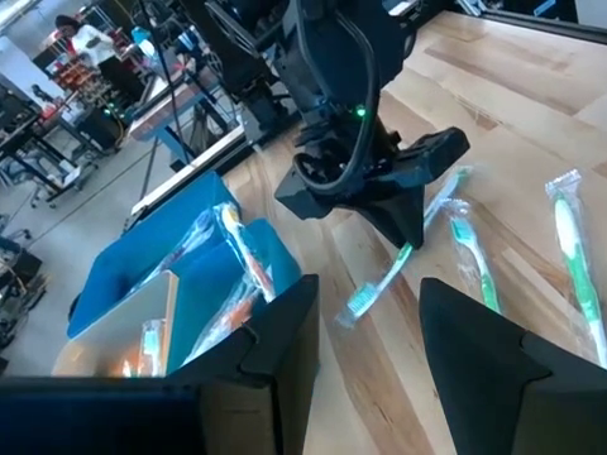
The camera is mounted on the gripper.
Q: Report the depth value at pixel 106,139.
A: 580cm.
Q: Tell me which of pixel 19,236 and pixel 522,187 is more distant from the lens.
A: Pixel 19,236.
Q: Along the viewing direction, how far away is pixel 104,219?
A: 425cm.
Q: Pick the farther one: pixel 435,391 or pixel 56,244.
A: Pixel 56,244.
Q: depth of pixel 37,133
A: 526cm.
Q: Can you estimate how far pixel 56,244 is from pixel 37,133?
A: 160cm.
